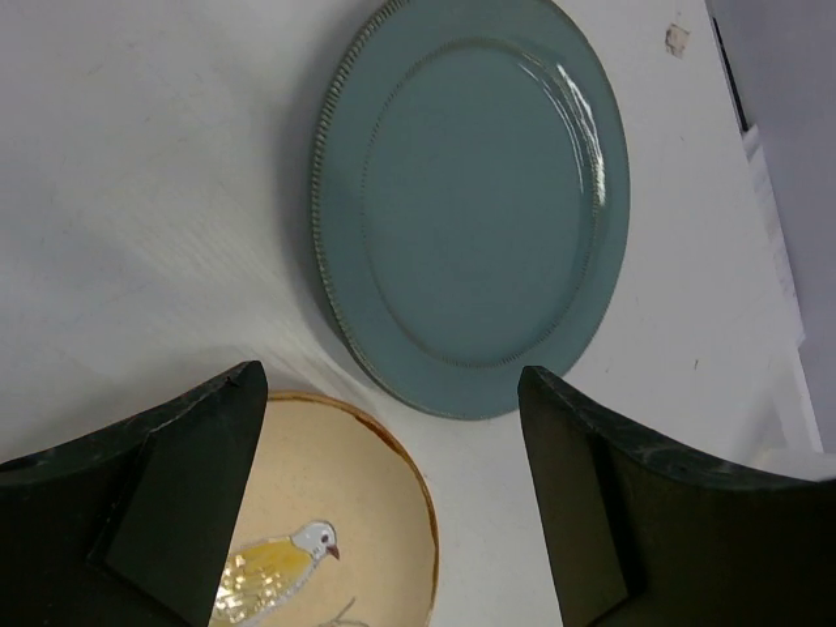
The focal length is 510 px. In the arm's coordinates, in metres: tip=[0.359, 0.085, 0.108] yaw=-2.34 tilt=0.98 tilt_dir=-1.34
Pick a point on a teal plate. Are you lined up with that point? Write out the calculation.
Teal plate: at (472, 175)
Where the gripper would land if it went straight down: (269, 339)
Error right in the image ~ 0.106 m
Error up in the image ~ 0.077 m
Image right, in the arm's axes = (cos(yaw), sin(yaw)) = (cos(-2.34), sin(-2.34)) = (-0.696, -0.718)
Image up, in the arm's axes = (-sin(yaw), cos(yaw)) = (0.718, -0.696)
Move = error right * image right + error up * image up = 0.106 * (-0.696, -0.718) + 0.077 * (0.718, -0.696) = (-0.018, -0.130) m
Goal = tip + move = (0.359, 0.085) + (-0.018, -0.130) = (0.341, -0.045) m
Distance to move = sqrt((-0.018)**2 + (-0.130)**2) = 0.131 m
Lined up (within 0.02 m)? 0.131 >= 0.02, so no
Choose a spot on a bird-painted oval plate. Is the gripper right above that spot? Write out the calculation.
Bird-painted oval plate: at (335, 549)
Where the gripper would land if it went straight down: (269, 339)
Error right in the image ~ 0.027 m
Error up in the image ~ -0.102 m
Image right, in the arm's axes = (cos(yaw), sin(yaw)) = (cos(-2.34), sin(-2.34)) = (-0.696, -0.718)
Image up, in the arm's axes = (-sin(yaw), cos(yaw)) = (0.718, -0.696)
Move = error right * image right + error up * image up = 0.027 * (-0.696, -0.718) + (-0.102) * (0.718, -0.696) = (-0.092, 0.052) m
Goal = tip + move = (0.359, 0.085) + (-0.092, 0.052) = (0.267, 0.137) m
Distance to move = sqrt((-0.092)**2 + 0.052**2) = 0.106 m
Lined up (within 0.02 m)? 0.106 >= 0.02, so no
